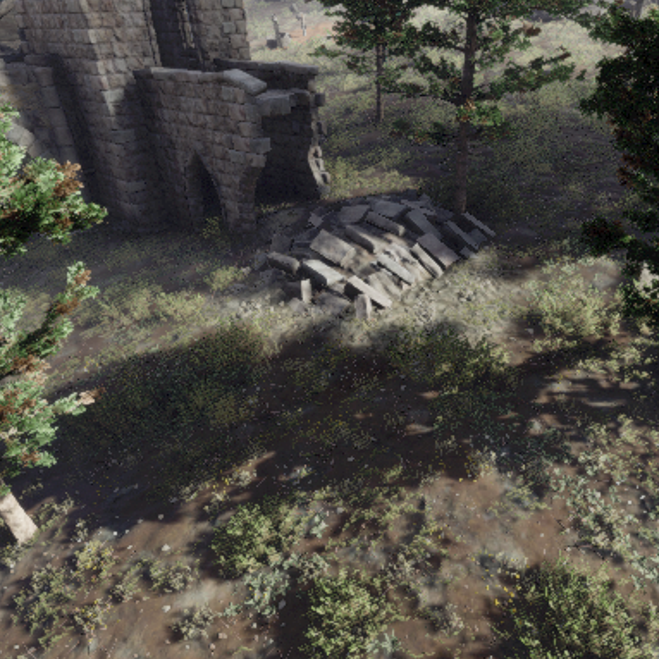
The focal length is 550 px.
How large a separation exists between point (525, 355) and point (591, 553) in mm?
4569

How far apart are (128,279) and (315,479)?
11037 mm

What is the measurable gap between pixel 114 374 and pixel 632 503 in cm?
1145

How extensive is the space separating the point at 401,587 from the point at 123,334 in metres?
10.8

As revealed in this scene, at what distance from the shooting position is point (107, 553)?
930 cm

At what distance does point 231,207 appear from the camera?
59.0 ft

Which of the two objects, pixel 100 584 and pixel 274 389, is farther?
pixel 274 389

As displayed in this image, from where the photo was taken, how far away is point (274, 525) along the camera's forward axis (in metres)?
8.93

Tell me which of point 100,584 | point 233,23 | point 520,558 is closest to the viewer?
point 520,558

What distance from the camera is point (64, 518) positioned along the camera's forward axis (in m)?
10.5

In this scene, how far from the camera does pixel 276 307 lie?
14832 millimetres

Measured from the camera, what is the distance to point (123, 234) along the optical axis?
69.2 feet

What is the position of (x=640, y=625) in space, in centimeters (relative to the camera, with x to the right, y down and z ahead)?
(418, 397, 693)

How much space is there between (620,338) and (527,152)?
36.4 feet

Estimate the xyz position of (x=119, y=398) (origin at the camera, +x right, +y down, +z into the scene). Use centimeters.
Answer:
(-477, 161, 1306)

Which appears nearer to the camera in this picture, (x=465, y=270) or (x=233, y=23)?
(x=465, y=270)

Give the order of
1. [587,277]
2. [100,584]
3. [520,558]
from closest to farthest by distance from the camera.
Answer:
[520,558]
[100,584]
[587,277]

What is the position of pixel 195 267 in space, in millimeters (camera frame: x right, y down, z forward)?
(-4160, -1923, 17856)

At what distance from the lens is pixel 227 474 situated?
33.3 ft

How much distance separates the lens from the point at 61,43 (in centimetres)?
1914

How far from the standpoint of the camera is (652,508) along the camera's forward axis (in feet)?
26.9

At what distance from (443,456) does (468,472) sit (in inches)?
25.6

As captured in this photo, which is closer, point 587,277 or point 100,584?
point 100,584
